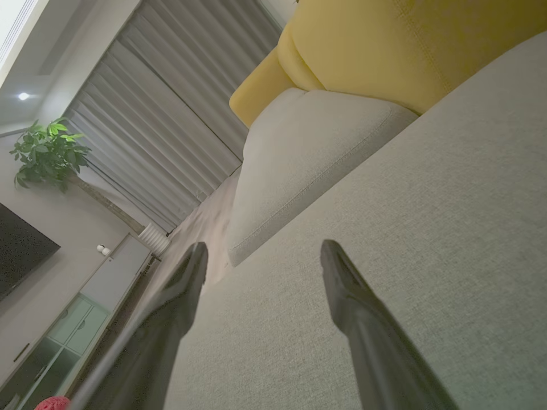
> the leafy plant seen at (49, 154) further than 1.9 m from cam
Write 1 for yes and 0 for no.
1
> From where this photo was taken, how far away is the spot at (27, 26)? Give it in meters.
The camera is 2.37 m from the spot at (27, 26).
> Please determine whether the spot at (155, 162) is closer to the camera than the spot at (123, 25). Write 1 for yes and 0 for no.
0
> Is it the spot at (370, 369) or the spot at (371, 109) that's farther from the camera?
The spot at (371, 109) is more distant.
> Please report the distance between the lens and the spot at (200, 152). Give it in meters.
Depth: 3.88 m.
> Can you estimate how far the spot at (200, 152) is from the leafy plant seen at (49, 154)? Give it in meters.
Somewhere around 1.72 m.
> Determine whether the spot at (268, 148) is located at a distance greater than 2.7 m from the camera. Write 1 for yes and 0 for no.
0
